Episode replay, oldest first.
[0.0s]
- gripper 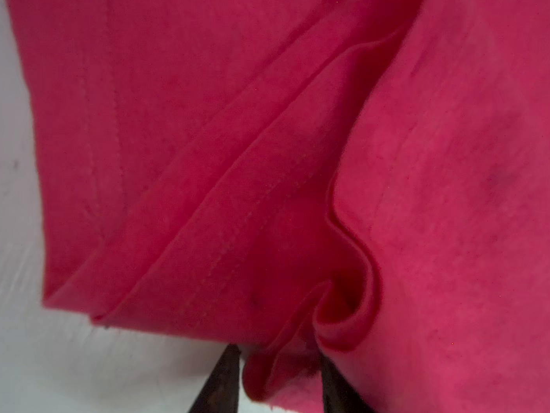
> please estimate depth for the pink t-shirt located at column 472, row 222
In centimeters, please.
About 9.0 cm
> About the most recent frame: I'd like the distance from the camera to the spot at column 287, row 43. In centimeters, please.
About 7.7 cm
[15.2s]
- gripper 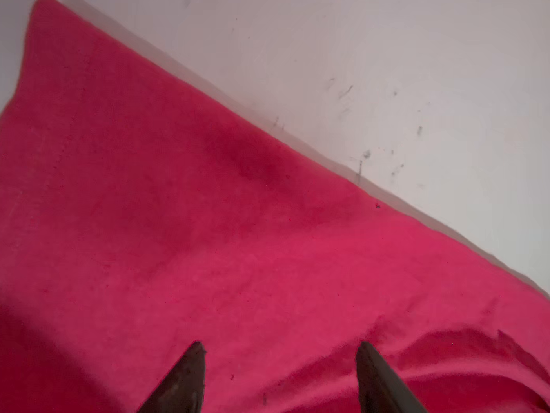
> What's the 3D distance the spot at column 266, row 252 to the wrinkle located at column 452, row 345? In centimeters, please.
About 16.4 cm
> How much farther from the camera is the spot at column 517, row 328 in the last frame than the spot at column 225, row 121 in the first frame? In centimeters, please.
14.0 cm
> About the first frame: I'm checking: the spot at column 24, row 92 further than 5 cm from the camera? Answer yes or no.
Yes
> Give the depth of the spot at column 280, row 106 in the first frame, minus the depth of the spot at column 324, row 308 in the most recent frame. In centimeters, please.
-8.0 cm
